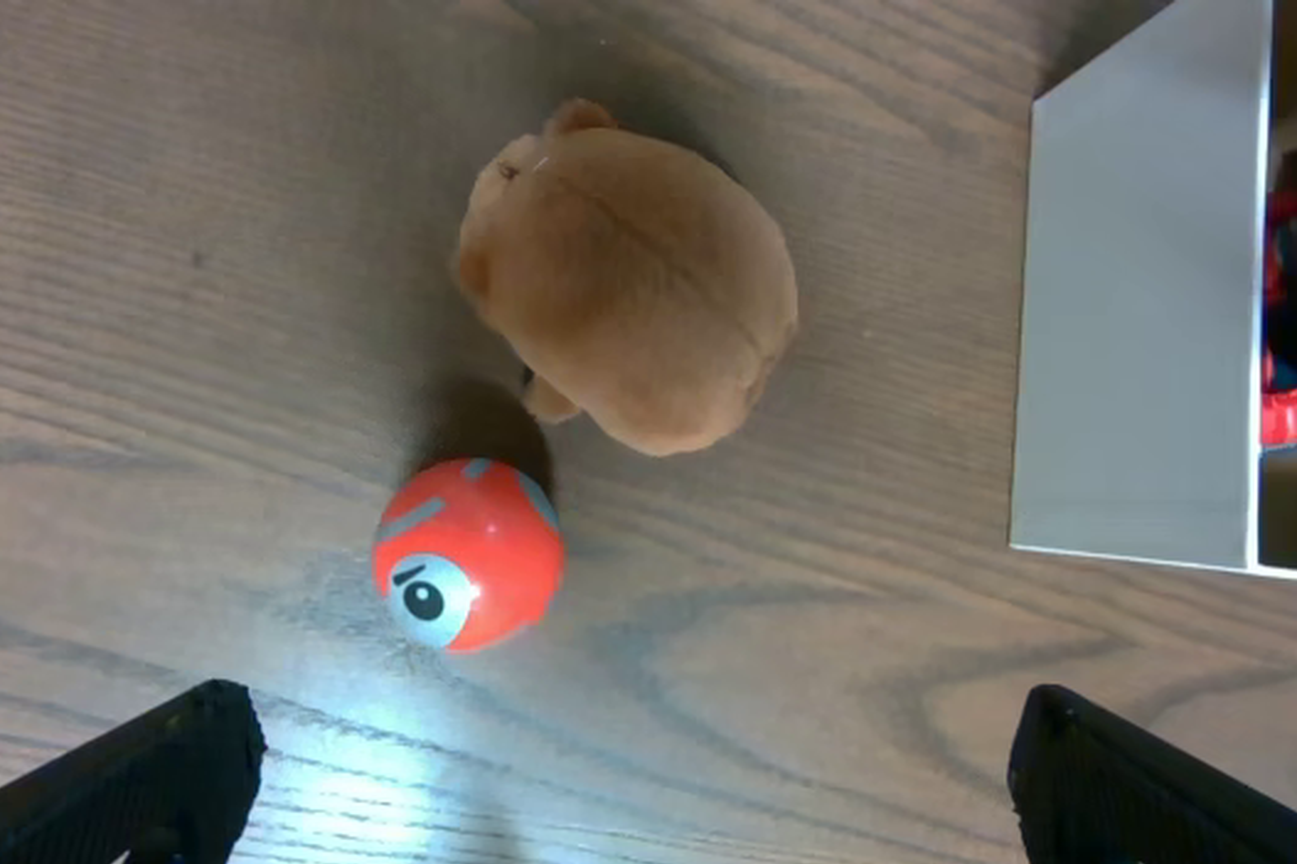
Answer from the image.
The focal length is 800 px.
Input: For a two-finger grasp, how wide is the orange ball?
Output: About 5.5 cm, judging by the image.
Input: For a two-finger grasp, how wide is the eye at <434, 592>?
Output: About 2.5 cm, judging by the image.
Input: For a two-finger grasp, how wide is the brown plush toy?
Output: About 10.1 cm, judging by the image.
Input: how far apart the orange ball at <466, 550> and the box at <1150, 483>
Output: I get 21.1 cm.
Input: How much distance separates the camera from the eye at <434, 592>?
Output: It's 22.3 cm away.
